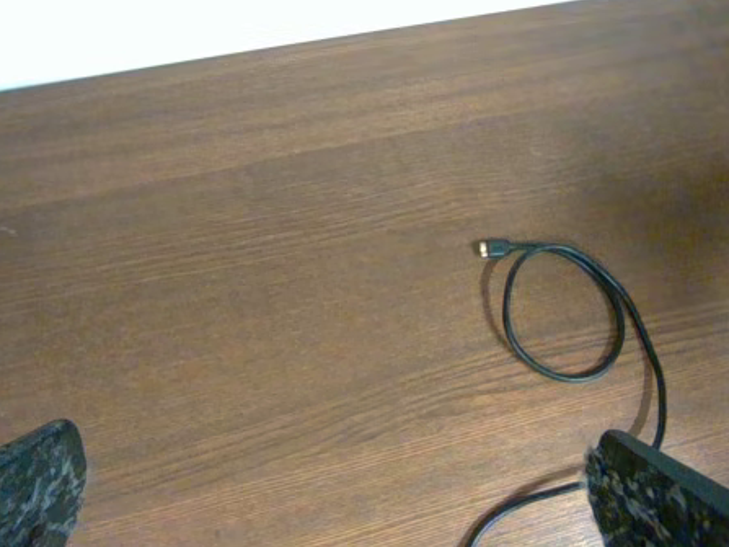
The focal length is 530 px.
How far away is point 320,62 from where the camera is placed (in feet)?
1.88

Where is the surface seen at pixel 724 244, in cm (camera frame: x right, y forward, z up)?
(34.2, 50.9, 2.8)

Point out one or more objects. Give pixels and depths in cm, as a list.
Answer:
- small plug (490, 249): 48.7 cm

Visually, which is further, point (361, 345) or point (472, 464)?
point (361, 345)

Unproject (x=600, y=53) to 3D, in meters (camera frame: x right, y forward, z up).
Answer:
(0.270, 0.607, 0.252)

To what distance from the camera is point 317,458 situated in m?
0.40

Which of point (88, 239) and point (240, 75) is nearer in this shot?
point (88, 239)

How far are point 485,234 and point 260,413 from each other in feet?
0.84

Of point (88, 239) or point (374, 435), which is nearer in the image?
point (374, 435)

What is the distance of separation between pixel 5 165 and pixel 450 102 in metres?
0.45

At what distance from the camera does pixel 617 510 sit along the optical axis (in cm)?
9.1

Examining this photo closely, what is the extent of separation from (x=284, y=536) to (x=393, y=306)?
0.647 ft

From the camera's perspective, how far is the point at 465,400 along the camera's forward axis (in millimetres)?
429

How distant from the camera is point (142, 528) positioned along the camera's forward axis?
374mm

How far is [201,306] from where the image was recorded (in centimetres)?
44.7

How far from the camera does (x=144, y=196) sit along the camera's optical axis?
487 millimetres

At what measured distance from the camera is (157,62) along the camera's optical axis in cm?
55.5

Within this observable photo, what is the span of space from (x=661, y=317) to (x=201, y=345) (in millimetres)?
398
